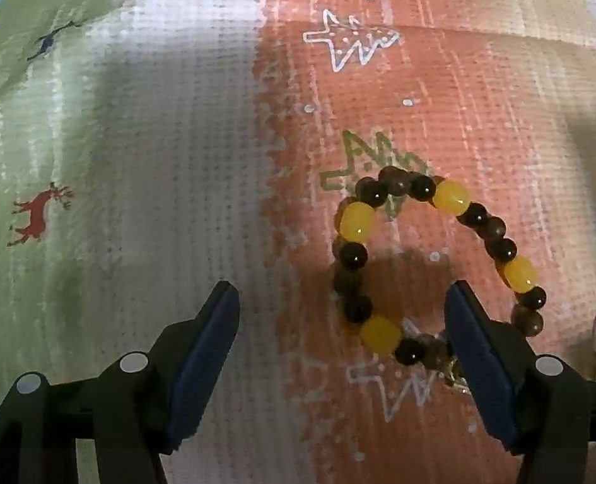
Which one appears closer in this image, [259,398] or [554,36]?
[259,398]

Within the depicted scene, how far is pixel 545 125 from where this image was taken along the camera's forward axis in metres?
0.146

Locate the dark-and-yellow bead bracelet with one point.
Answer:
[434, 269]

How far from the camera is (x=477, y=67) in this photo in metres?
0.150

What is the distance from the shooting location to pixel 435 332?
0.430ft

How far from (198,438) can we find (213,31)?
0.162 metres

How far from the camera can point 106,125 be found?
14.2cm

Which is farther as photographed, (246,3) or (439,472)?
(246,3)

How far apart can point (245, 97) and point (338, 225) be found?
6.3 cm

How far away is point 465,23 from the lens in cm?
15.6

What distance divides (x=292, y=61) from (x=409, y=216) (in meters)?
0.080

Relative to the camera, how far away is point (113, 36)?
0.455ft

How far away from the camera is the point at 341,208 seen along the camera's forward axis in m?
0.138

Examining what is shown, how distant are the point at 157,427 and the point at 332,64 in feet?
0.473

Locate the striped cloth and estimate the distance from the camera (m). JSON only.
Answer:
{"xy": [181, 41], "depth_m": 0.147}

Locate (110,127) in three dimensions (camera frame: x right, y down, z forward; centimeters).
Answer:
(-7.8, -4.4, 14.2)

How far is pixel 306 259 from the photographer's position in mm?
135

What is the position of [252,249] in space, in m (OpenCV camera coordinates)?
(-0.016, 0.003, 0.135)
